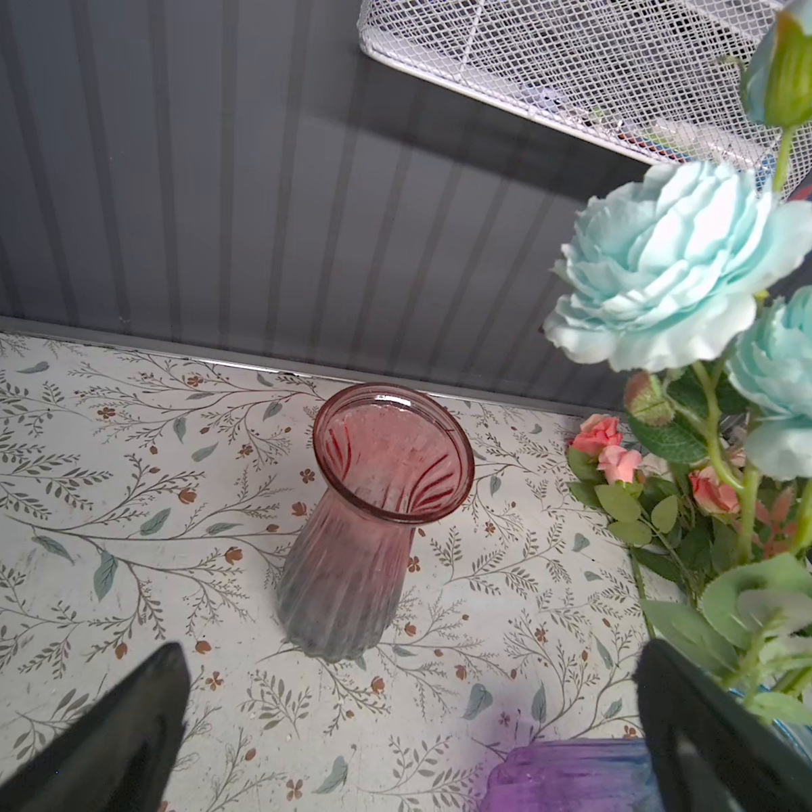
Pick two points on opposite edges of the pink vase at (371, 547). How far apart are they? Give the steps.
Real size ≈ 21.1 cm
Edge pixels: (347, 658), (407, 389)
Size in pixels = √((407 − 347)² + (658 − 389)²) = 276 px
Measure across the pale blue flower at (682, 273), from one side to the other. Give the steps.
Real size ≈ 5.7 cm
Edge pixels: (592, 199), (747, 327)
Size in pixels = √((747 − 592)² + (327 − 199)²) = 201 px
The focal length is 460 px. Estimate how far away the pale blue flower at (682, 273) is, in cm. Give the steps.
Depth = focal length × real size / size in pixels = 460 × 5.7 / 201 = 13.0 cm
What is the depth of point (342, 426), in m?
0.285
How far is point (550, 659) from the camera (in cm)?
44.1
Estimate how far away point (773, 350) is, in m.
0.138
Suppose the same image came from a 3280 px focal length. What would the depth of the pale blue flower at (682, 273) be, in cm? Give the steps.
Depth = focal length × real size / size in pixels = 3280 × 5.7 / 201 = 93.0 cm
